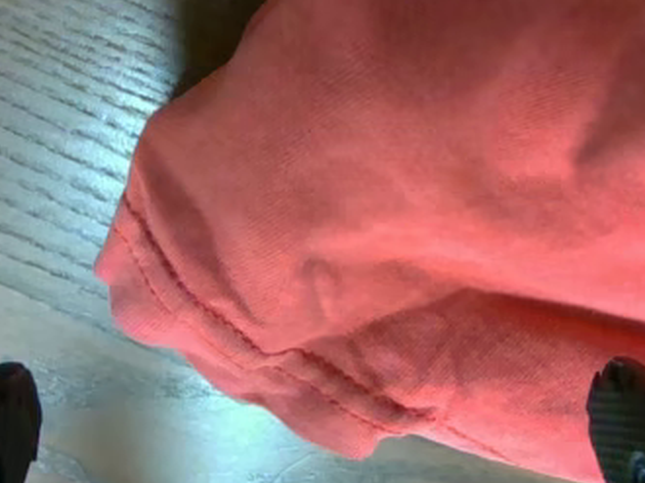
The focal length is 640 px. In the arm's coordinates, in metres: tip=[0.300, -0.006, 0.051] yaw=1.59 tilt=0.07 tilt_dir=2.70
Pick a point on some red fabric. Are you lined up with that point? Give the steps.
Red fabric: at (552, 147)
Where the gripper would land: (306, 249)
Offset right in the image ≈ 0.048 m
Offset up in the image ≈ 0.024 m
Image right, in the arm's axes = (cos(yaw), sin(yaw)) = (cos(1.59), sin(1.59)) = (-0.019, 1.000)
Image up, in the arm's axes = (-sin(yaw), cos(yaw)) = (-1.000, -0.019)
Move = offset right × image right + offset up × image up = 0.048 × (-0.019, 1.000) + 0.024 × (-1.000, -0.019) = (-0.025, 0.048) m
Target = tip + move = (0.300, -0.006) + (-0.025, 0.048) = (0.275, 0.042) m
Length of the move = √((-0.025)² + 0.048²) = 0.054 m
Lined up (within 0.02 m)? 0.054 ≥ 0.02, so no
